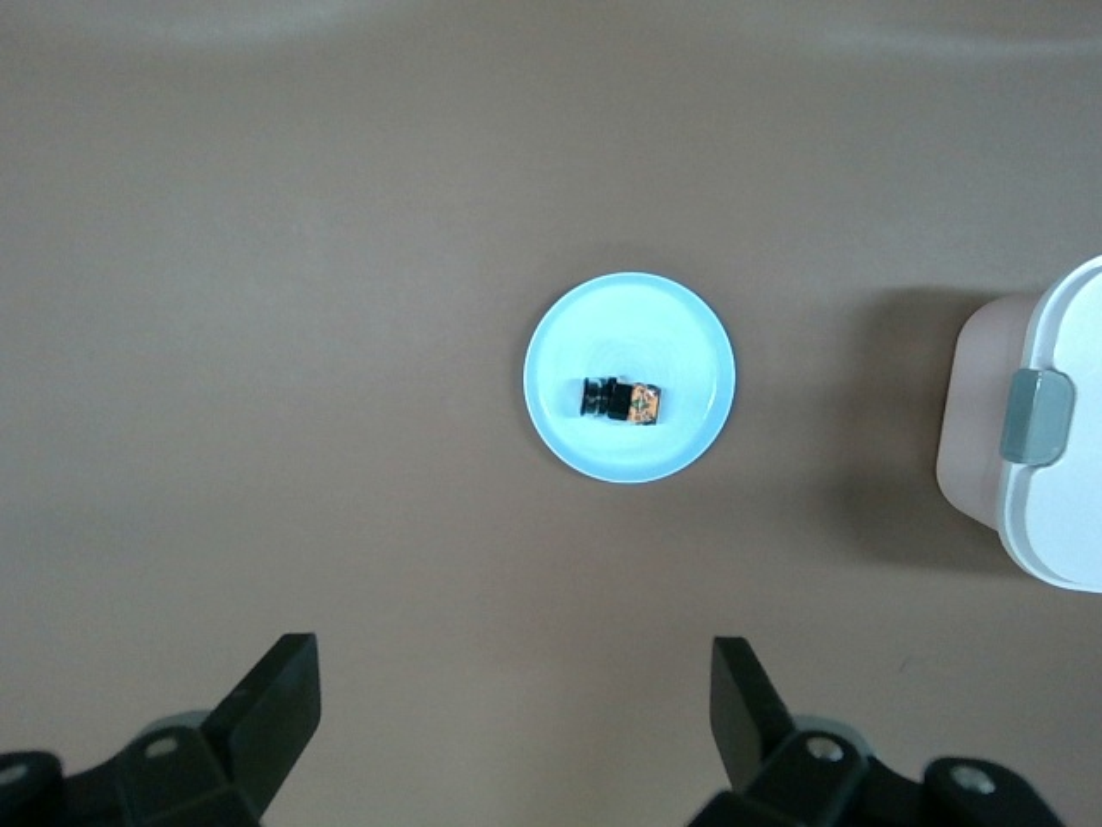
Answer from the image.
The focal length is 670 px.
From the image, the width of the blue plate at (625, 326) is estimated at 186mm.
